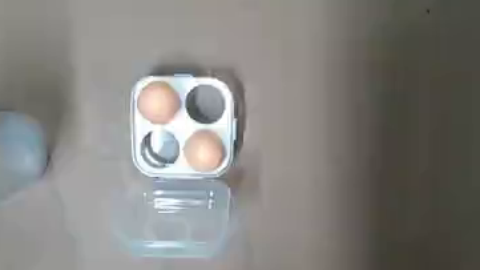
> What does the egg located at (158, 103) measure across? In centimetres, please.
3.8
